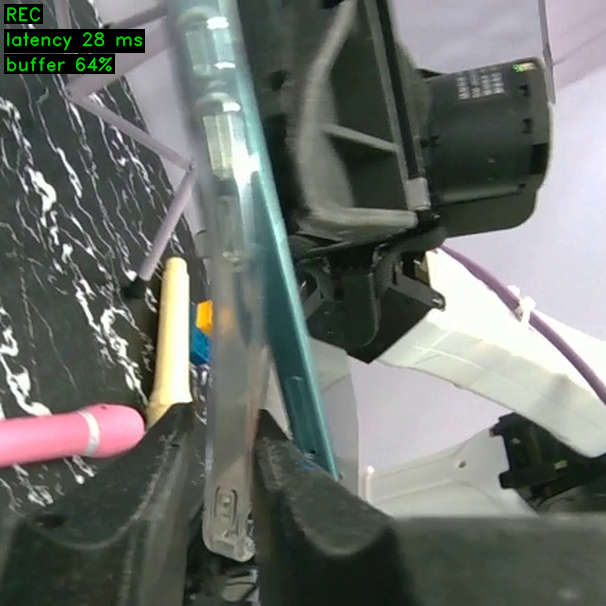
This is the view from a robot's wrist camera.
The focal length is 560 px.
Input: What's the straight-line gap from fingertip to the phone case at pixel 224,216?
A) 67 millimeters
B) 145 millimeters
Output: A)
